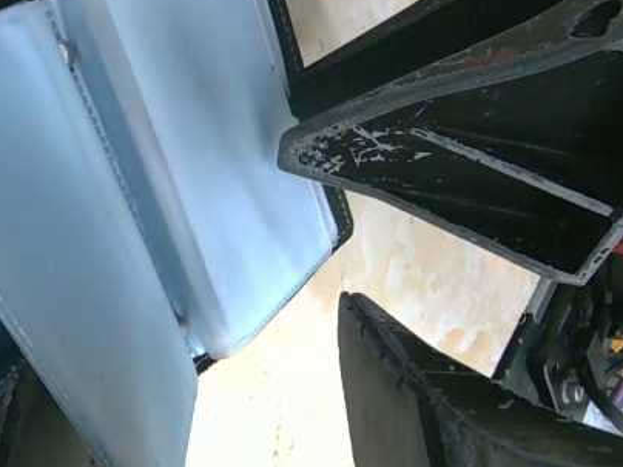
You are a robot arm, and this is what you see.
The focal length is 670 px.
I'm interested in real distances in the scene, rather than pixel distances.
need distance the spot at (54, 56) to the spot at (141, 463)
Straight line: 80 millimetres.
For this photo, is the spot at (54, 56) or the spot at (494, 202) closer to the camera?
The spot at (54, 56).
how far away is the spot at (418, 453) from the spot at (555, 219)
96 millimetres or so.
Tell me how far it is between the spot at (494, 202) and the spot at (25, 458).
Best guess: 126 millimetres.
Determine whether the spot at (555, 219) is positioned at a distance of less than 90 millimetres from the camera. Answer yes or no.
No.
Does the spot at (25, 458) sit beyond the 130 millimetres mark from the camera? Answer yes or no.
No.
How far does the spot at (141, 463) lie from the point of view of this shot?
116 millimetres from the camera.
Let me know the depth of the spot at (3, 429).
It's about 81 millimetres away.
